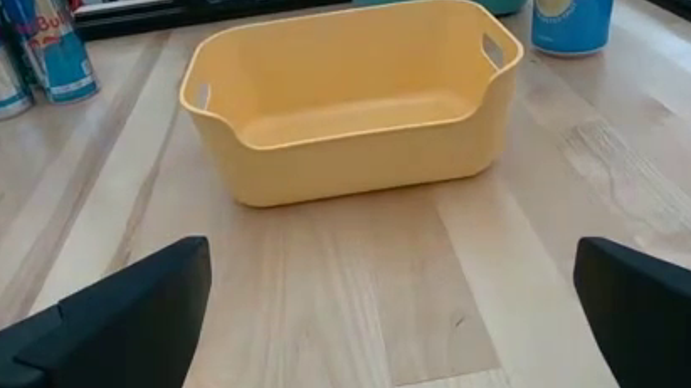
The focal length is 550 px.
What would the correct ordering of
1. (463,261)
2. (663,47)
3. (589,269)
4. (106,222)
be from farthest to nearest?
(663,47) > (106,222) > (463,261) > (589,269)

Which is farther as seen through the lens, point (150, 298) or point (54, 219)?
point (54, 219)

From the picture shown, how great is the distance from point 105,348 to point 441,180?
30.0 cm

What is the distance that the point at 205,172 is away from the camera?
1.292ft

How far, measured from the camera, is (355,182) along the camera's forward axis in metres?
0.34

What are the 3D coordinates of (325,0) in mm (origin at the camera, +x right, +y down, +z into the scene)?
(-26, -251, 690)

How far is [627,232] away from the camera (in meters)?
0.30

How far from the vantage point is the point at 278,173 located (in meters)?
0.32

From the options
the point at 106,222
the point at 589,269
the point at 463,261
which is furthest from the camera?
the point at 106,222

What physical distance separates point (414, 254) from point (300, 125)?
16.8cm

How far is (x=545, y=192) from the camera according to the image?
33.3 centimetres

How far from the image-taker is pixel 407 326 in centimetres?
26.4

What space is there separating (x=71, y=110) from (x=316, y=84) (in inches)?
10.01

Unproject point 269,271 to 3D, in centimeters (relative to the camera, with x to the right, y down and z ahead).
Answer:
(-4.2, 4.2, 30.5)

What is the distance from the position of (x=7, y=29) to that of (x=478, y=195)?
45.9cm

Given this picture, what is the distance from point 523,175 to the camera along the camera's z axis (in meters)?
0.35

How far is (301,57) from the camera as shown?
412mm

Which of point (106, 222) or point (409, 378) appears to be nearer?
point (409, 378)

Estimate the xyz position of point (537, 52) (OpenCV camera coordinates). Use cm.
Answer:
(17.7, -13.1, 49.4)

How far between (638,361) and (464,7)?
0.34 metres

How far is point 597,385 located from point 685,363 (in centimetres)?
16.8

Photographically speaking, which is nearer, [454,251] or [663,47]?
[454,251]

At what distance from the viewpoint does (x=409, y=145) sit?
0.32 m
